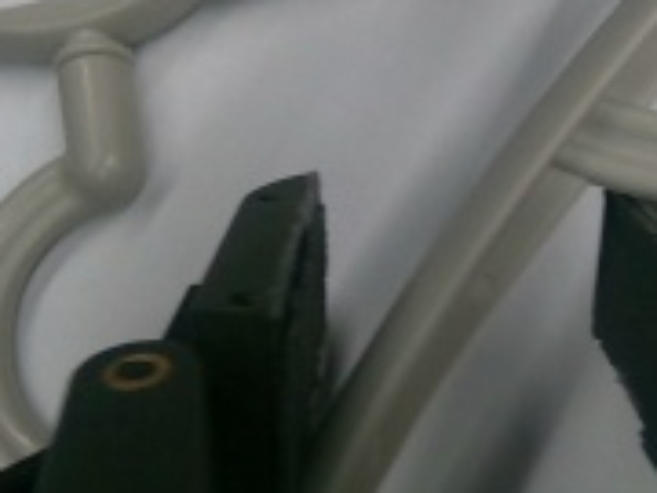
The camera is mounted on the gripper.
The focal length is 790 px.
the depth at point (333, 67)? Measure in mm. 144
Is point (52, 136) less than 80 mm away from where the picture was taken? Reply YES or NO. NO
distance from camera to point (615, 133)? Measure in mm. 85
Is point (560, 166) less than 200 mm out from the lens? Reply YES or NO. YES
